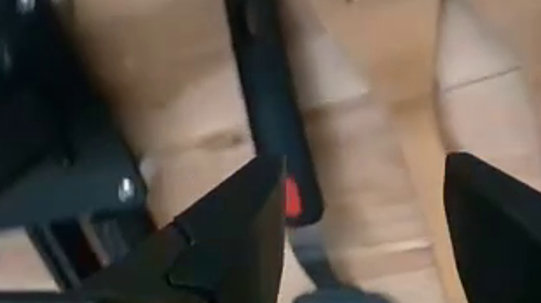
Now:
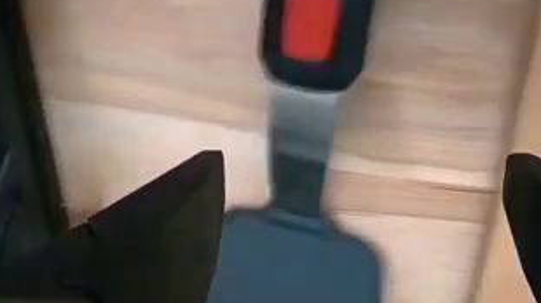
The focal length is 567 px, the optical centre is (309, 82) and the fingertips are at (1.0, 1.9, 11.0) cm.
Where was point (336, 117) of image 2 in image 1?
[323, 234]
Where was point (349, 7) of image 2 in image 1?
[297, 186]
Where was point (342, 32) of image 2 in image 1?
[302, 196]
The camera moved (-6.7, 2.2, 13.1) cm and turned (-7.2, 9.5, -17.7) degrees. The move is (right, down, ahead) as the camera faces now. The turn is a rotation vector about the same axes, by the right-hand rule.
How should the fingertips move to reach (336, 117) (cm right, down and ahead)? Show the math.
Same point in image 1: (323, 234)
Lens distortion: small
Without the rotation = (323, 234) rotated by (7.2, -9.5, 17.7) degrees = (195, 145)
Parallax in x = 195 − 336 = -141 px
Pixels from centre = 195 − 309 = -114 px
Depth = (focal length × move right − pixels from centre × move ahead) ÷ parallax = (567 × (-6.7) − (-114) × 13.1) ÷ (-141) = (-3798.9 − (-1493.4)) ÷ (-141) = -2305.5 ÷ (-141) = 16.4 cm
Right of the camera = (x − centre x) × depth ÷ focal length = (336 − 309) × 16.4 ÷ 567 = 0.8 cm
Down from the camera = (y − centre y) × depth ÷ focal length = (117 − 82) × 16.4 ÷ 567 = 1.0 cm
From the fingertips = (right, down, depth) − fingertips = (0.8, 1.0, 16.4) − (1.0, 1.9, 11.0) = (-0.2, -0.9, 5.4) cm
Between the fingers? no
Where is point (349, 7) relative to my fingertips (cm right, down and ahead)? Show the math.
Same point in image 1: (297, 186)
Lens distortion: small
Without the rotation = (297, 186) rotated by (7.2, -9.5, 17.7) degrees = (183, 93)
Parallax in x = 183 − 349 = -166 px
Pixels from centre = 183 − 309 = -126 px
Depth = (focal length × move right − pixels from centre × move ahead) ÷ parallax = (567 × (-6.7) − (-126) × 13.1) ÷ (-166) = (-3798.9 − (-1650.6)) ÷ (-166) = -2148.3 ÷ (-166) = 12.9 cm
Right of the camera = (x − centre x) × depth ÷ focal length = (349 − 309) × 12.9 ÷ 567 = 0.9 cm
Down from the camera = (y − centre y) × depth ÷ focal length = (7 − 82) × 12.9 ÷ 567 = -1.7 cm
From the fingertips = (right, down, depth) − fingertips = (0.9, -1.7, 12.9) − (1.0, 1.9, 11.0) = (-0.1, -3.6, 1.9) cm
Between the fingers? no
